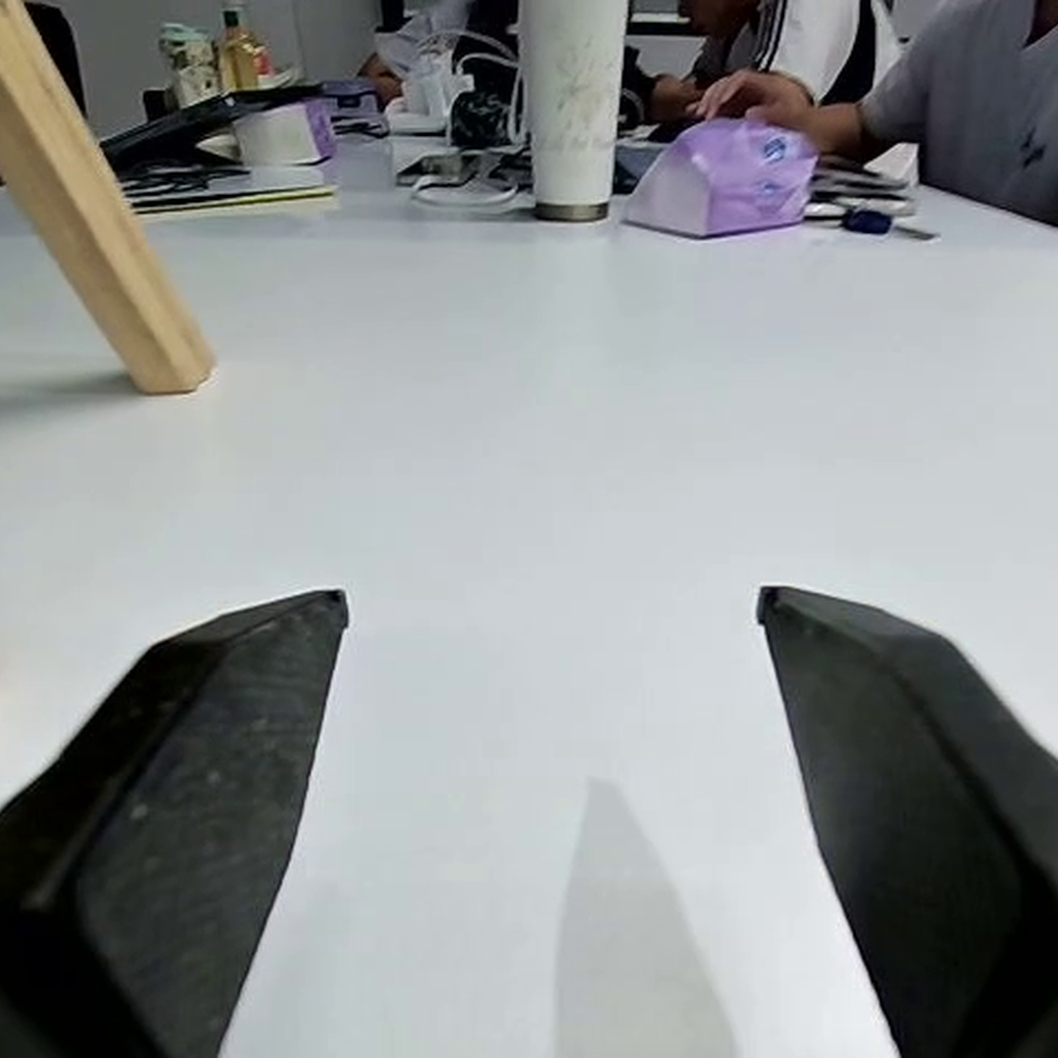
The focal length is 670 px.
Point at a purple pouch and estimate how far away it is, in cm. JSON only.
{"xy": [728, 177], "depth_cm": 47.6}
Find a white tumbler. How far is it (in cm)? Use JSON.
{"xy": [574, 100], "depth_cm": 48.8}
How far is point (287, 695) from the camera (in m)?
0.085
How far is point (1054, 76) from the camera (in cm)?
63.4
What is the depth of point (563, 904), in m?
0.116
